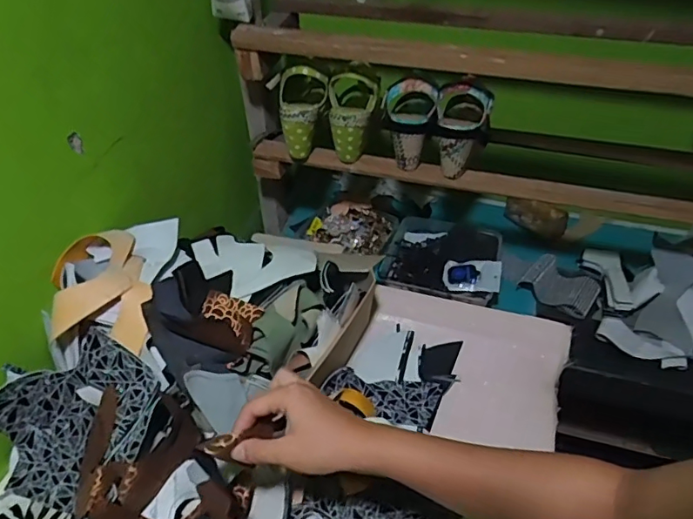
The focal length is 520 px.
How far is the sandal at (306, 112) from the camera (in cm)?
83.0
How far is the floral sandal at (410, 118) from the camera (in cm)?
81.3
